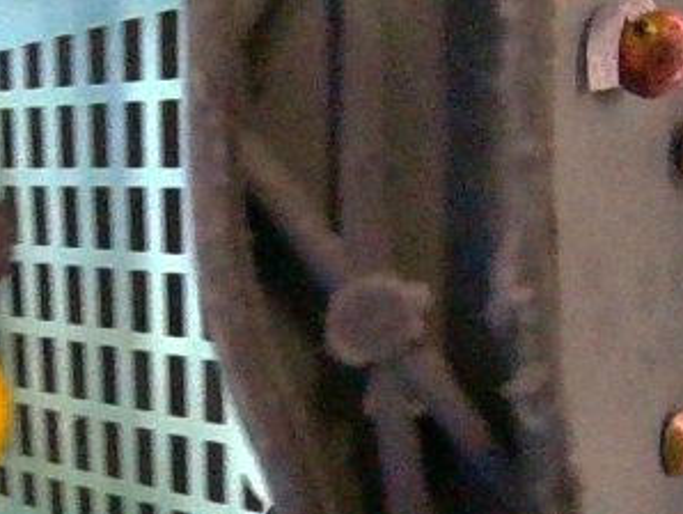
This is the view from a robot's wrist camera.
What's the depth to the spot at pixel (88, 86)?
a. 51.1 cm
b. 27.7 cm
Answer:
b.
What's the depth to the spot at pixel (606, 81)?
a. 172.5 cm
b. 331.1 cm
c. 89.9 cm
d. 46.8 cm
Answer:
c.
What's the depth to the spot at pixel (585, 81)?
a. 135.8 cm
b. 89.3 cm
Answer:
b.
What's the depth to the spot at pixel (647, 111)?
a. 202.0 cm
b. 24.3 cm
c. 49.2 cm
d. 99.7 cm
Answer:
d.
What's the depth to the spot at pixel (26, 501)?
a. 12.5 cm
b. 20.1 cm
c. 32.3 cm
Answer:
c.
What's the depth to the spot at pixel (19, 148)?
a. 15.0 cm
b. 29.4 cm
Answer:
b.
